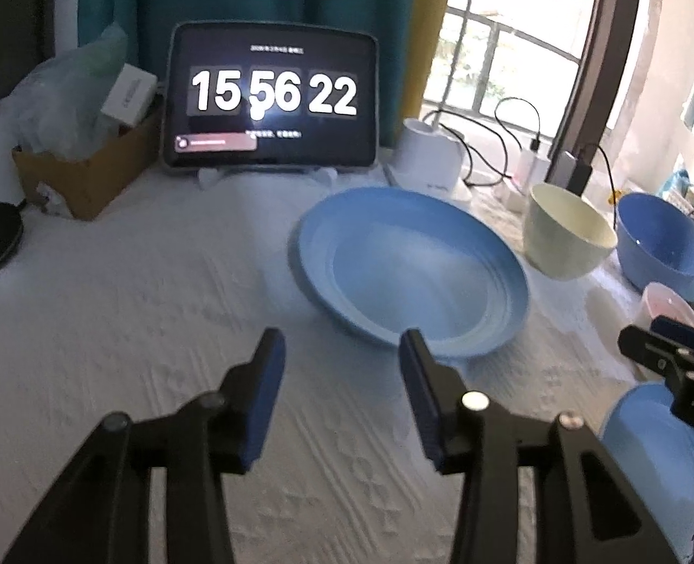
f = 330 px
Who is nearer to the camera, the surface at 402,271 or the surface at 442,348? Between the surface at 442,348 and the surface at 402,271, the nearer to the camera turns out to be the surface at 442,348.
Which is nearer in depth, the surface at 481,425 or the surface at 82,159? Looking at the surface at 481,425 and the surface at 82,159, the camera sits closer to the surface at 481,425.
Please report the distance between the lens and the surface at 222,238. Relative to the camera, the surface at 222,238 sits at a depth of 26.4 cm.
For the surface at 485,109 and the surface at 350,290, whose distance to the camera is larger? Between the surface at 485,109 and the surface at 350,290, the more distant from the lens is the surface at 485,109.
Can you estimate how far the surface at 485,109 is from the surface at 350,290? Measured point to point, the surface at 350,290 and the surface at 485,109 are 204.5 cm apart.
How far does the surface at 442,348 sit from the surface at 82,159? The distance from the surface at 82,159 to the surface at 442,348 is 32.7 cm.
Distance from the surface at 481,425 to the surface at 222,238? Measured in 3D, the distance from the surface at 222,238 to the surface at 481,425 is 24.8 cm.
